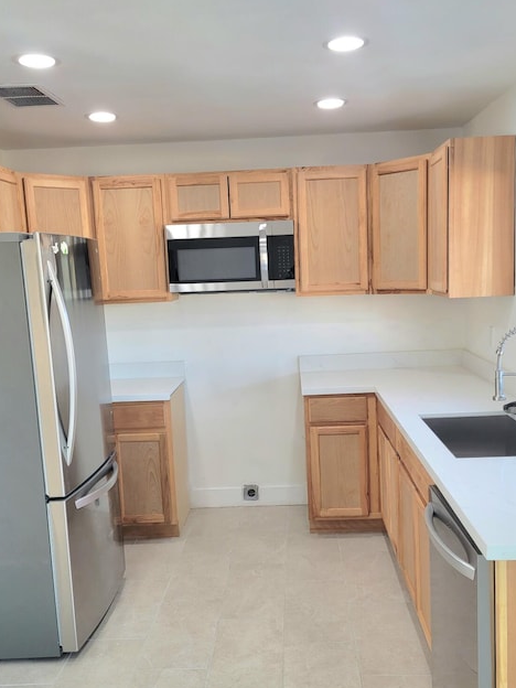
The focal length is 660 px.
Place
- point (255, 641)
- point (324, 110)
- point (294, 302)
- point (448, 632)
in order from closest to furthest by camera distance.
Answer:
point (448, 632) < point (255, 641) < point (324, 110) < point (294, 302)

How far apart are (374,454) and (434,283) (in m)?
1.00

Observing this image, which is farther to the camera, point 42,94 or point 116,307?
point 116,307

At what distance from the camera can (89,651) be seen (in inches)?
109

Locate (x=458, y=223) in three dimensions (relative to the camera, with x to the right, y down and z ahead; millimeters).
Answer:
(945, -567, 3150)

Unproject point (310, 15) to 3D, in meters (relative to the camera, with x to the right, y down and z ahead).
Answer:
(0.16, -1.02, 2.11)

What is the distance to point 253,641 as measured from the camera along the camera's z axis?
278 cm

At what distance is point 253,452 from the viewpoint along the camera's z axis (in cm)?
438

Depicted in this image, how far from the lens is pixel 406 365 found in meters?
4.20

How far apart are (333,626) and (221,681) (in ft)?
1.95

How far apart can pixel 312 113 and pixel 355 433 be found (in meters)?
1.74

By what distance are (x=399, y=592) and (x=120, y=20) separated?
2659 millimetres

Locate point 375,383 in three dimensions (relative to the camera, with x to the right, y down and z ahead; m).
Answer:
(0.66, 0.22, 3.74)

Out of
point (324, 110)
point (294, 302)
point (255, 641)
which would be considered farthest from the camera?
point (294, 302)

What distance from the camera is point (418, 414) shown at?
2922 millimetres

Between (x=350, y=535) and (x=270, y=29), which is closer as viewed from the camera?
(x=270, y=29)

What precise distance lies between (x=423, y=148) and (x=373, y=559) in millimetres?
2458

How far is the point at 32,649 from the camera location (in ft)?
8.86

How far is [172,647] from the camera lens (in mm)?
2759

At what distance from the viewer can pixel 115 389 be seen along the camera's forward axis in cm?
398

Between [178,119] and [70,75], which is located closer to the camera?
[70,75]

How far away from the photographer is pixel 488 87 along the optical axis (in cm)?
309

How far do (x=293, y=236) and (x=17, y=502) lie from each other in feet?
6.91
